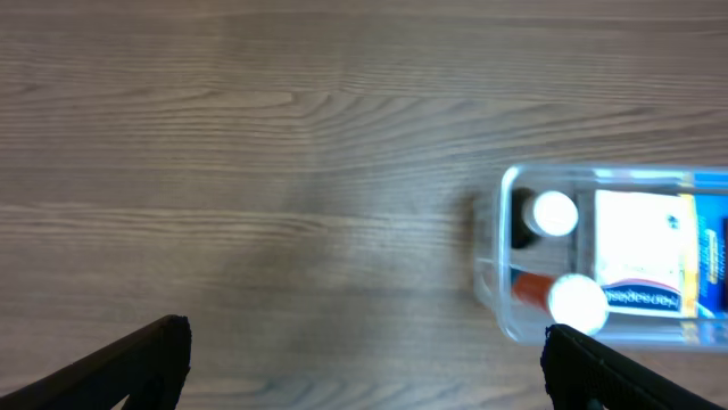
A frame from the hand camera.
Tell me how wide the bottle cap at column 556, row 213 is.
3.7 centimeters
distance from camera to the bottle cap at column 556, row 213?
25.2 centimeters
